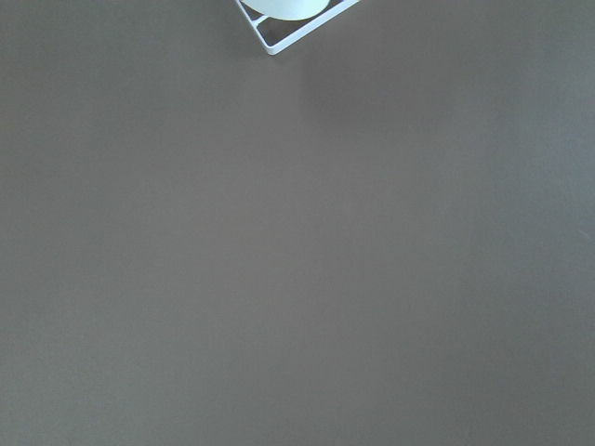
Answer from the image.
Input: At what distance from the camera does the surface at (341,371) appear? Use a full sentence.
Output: The range from the camera to the surface at (341,371) is 34.9 centimeters.
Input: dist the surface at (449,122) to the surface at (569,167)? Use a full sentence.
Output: A string stretched from the surface at (449,122) to the surface at (569,167) would measure 9.7 centimeters.
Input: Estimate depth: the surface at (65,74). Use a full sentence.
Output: The estimated depth of the surface at (65,74) from the camera is 36.0 centimeters.
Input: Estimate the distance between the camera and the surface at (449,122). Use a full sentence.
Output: From where the picture was taken, the surface at (449,122) is about 33.8 centimeters away.
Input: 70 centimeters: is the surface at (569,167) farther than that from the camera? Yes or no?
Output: No
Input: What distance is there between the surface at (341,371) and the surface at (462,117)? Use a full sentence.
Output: From the surface at (341,371) to the surface at (462,117) it is 22.3 centimeters.
